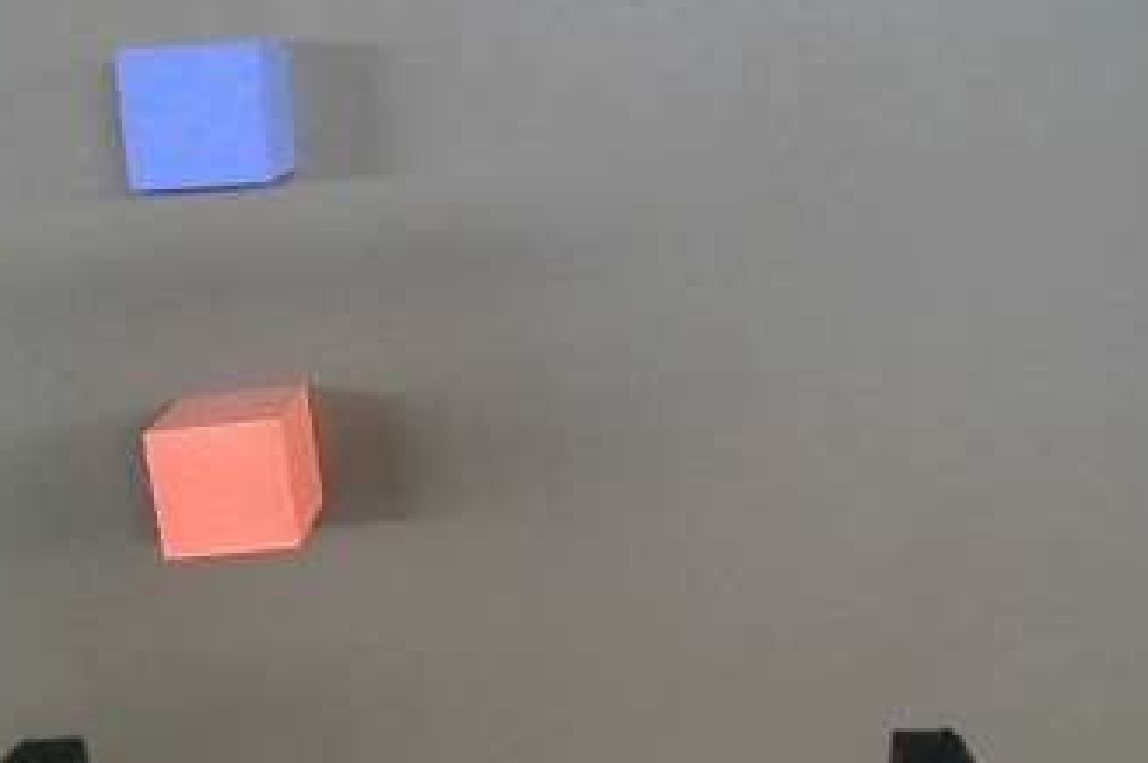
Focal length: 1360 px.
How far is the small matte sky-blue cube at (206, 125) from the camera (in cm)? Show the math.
Real size ~ 6.2 cm
Edge pixels: (201, 42), (211, 188)
Apparent size = sqrt((211 - 201)**2 + (188 - 42)**2) = 146 px
Depth = focal length * real size / apparent size = 1360 * 6.2 / 146 = 57.8 cm
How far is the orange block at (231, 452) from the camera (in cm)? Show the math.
Real size ~ 7.3 cm
Edge pixels: (224, 393), (243, 549)
Apparent size = sqrt((243 - 224)**2 + (549 - 393)**2) = 157 px
Depth = focal length * real size / apparent size = 1360 * 7.3 / 157 = 63.2 cm
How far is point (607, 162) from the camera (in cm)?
63.8
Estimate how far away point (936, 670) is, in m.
0.684
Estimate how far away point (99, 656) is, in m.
0.681
